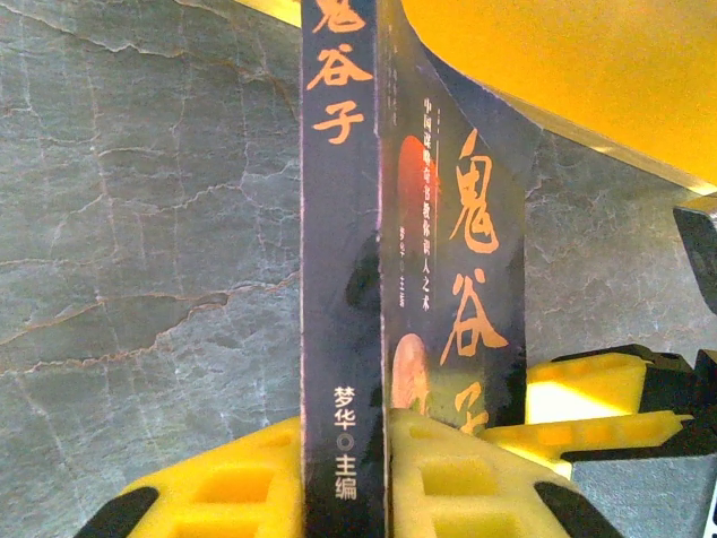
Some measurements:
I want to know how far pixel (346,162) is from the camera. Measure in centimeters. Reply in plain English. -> I'd say 6.4 cm.
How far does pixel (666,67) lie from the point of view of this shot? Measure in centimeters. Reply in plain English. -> 25.3 cm or so.
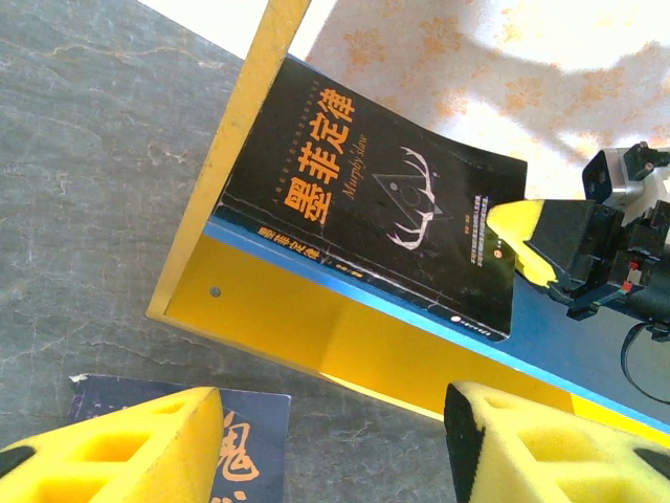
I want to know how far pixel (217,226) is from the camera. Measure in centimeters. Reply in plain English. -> I'd say 22.5 cm.
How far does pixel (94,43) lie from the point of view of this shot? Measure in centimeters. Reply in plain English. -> 43.8 cm or so.
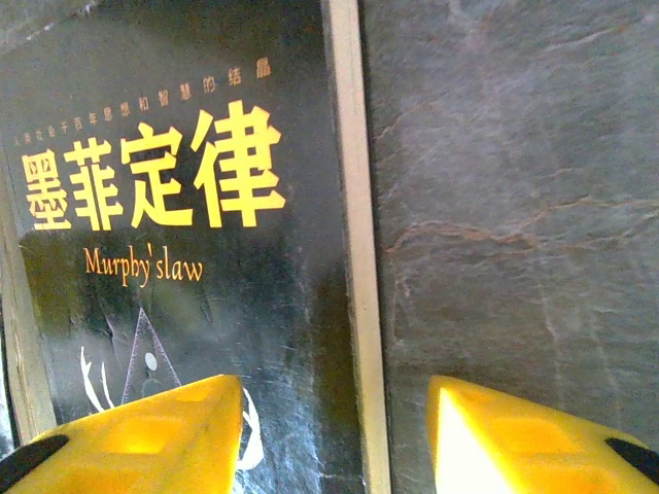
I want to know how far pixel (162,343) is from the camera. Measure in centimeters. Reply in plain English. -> I'd say 12.0 cm.
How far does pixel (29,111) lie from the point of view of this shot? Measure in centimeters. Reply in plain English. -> 13.3 cm or so.
